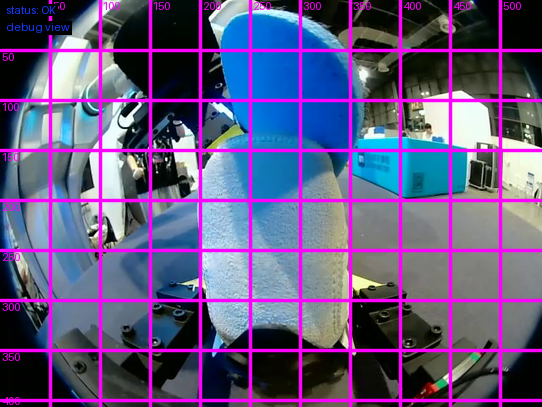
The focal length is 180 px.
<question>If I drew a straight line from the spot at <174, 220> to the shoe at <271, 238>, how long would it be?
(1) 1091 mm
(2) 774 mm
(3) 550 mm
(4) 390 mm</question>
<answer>(4)</answer>
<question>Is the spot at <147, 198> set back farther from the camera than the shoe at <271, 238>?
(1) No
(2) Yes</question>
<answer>(2)</answer>
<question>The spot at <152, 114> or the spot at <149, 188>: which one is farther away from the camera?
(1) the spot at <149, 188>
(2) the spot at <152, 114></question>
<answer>(1)</answer>
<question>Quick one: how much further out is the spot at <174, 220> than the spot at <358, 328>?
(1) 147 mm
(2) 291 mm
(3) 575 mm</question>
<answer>(2)</answer>
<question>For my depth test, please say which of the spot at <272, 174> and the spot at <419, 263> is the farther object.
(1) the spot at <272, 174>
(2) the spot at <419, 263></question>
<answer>(2)</answer>
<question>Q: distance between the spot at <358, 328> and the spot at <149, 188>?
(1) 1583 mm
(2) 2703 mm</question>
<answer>(1)</answer>
